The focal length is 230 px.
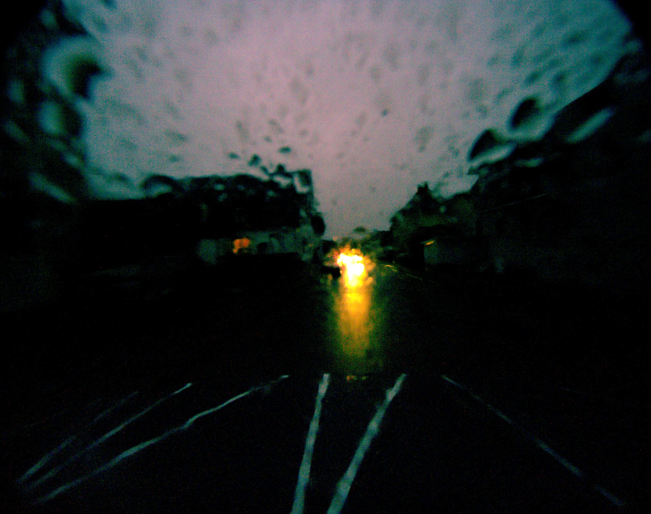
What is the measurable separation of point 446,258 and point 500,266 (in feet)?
9.88

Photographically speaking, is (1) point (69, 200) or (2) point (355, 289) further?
(2) point (355, 289)

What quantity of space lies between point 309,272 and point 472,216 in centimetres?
1434

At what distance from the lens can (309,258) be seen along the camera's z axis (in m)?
24.5

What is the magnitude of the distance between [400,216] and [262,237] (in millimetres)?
23785

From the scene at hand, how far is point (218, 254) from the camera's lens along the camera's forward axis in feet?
55.2

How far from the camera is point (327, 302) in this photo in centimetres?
854

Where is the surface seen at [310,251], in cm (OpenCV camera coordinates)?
(-178, -94, 2548)

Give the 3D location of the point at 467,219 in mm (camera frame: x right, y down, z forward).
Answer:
(10864, -3076, 17601)

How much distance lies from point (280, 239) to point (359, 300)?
10.5 metres

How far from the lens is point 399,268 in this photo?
25.0 metres

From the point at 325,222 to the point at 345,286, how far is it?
35.7 metres

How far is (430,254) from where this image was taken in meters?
17.0

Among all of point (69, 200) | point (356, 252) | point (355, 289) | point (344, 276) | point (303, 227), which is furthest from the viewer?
point (356, 252)

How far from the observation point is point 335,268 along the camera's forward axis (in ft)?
62.2

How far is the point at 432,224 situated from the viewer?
34.1 m

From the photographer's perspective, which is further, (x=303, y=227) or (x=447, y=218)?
(x=447, y=218)

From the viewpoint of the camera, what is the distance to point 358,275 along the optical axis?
19045mm

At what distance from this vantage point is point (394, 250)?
4319cm

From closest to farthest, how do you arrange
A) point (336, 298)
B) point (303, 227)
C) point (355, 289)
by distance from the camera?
1. point (336, 298)
2. point (355, 289)
3. point (303, 227)

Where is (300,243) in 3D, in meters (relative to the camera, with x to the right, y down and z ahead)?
(-2.21, -1.36, 19.13)

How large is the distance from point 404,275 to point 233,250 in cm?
1437

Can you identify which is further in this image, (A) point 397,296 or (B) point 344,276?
(B) point 344,276
